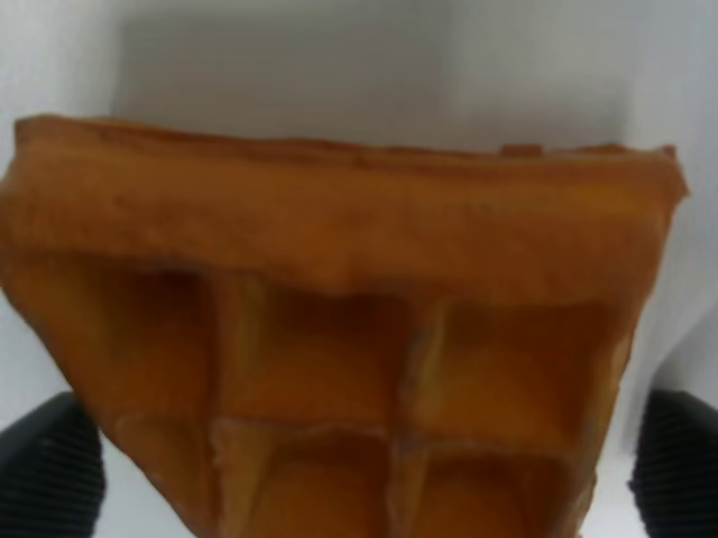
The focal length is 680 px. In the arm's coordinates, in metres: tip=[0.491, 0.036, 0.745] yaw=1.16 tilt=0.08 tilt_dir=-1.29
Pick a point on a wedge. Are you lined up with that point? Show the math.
Wedge: pixel (359, 476)
Where the gripper would land: (375, 439)
Gap right in the image ≈ -0.003 m
Gap up in the image ≈ 0.010 m (as if seen from straight overhead; perspective puts the point's pixel below the landing spot)
Image right, in the arm's axes = (cos(yaw), sin(yaw)) = (cos(1.16), sin(1.16)) = (0.399, 0.917)
Image up, in the arm's axes = (-sin(yaw), cos(yaw)) = (-0.917, 0.399)
Move = gap right · image right + gap up · image up = -0.003 · (0.399, 0.917) + 0.010 · (-0.917, 0.399) = (-0.010, 0.001) m
Target = tip + move = (0.491, 0.036) + (-0.010, 0.001) = (0.481, 0.037) m
Length of the move = √((-0.010)² + 0.001²) = 0.010 m
Lined up (within 0.02 m)? 0.010 < 0.02, so yes
